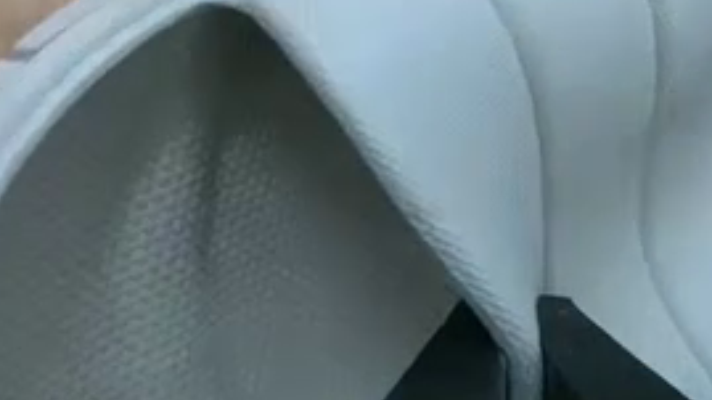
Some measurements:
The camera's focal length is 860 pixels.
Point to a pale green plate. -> This photo doesn't show any pale green plate.
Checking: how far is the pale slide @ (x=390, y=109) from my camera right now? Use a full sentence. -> The depth of the pale slide @ (x=390, y=109) is 3.7 inches.
